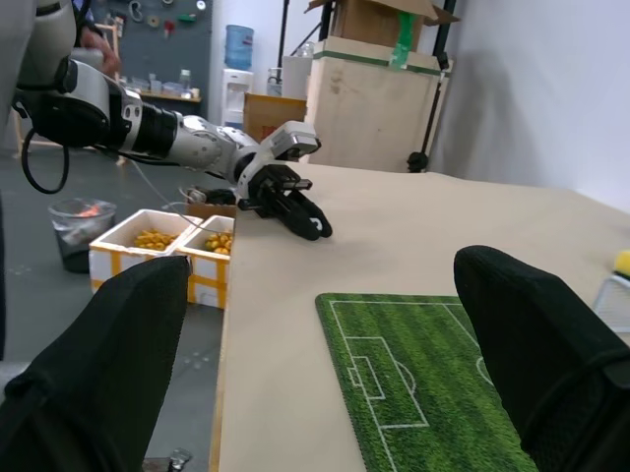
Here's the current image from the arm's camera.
- Point 168,145 or point 508,279: which one is farther away from the camera? Tell me briefly.
- Point 168,145 is the farther one.
- When you look at this photo, can you tell me which of the two, point 382,265 or point 339,223, is positioned farther away from the camera that took it? Tell me briefly.
- Point 339,223, I'd say.
- what is distance of point 434,300 to the camera
Tell me briefly.
- I'd estimate 13.4 inches.
- Which one is more distant from the lens: point 440,306 or point 103,240? Tell me briefly.
- Point 103,240 is the more distant one.
- Can you estimate how far point 508,279 is from point 168,145? Tell me briefly.
- About 17.0 inches, straight-line.
